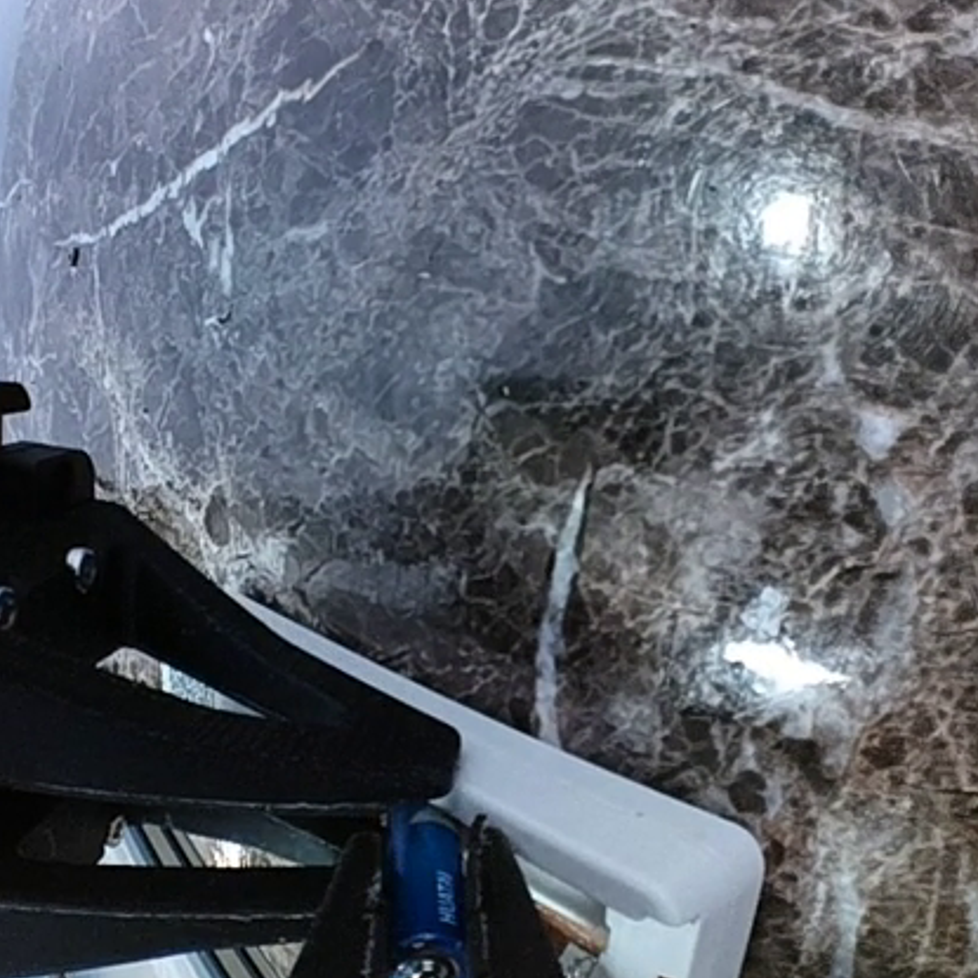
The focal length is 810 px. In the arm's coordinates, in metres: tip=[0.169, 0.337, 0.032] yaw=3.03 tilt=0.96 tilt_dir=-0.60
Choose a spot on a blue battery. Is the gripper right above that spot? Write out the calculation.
Blue battery: at (427, 887)
Going straight down, the gripper lands at: (426, 864)
Offset right in the image ≈ 0.007 m
Offset up in the image ≈ 0.003 m
Image right, in the arm's axes = (cos(yaw), sin(yaw)) = (cos(3.03), sin(3.03)) = (-0.994, 0.111)
Image up, in the arm's axes = (-sin(yaw), cos(yaw)) = (-0.111, -0.994)
Move = offset right × image right + offset up × image up = 0.007 × (-0.994, 0.111) + 0.003 × (-0.111, -0.994) = (-0.007, -0.002) m
Goal = tip + move = (0.169, 0.337) + (-0.007, -0.002) = (0.162, 0.335) m
Length of the move = √((-0.007)² + (-0.002)²) = 0.007 m
Lined up (within 0.02 m)? 0.007 < 0.02, so yes
